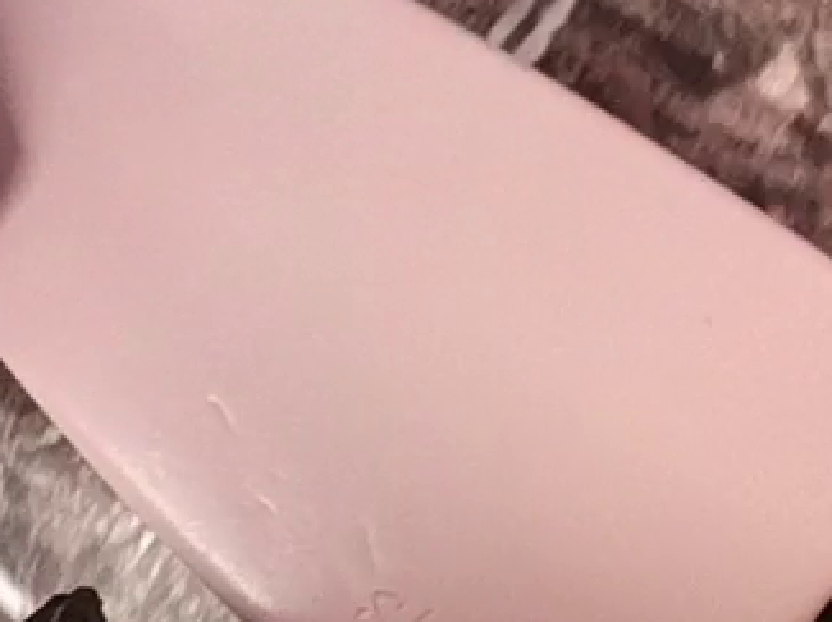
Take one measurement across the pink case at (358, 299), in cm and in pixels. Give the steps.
True span ≈ 6.5 cm
Edges: (179, 552), (522, 70)
Apparent span = √((522 − 179)² + (552 − 70)²) = 592 px
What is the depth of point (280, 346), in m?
0.09
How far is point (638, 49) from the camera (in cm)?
12.2
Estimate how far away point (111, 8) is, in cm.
11.2
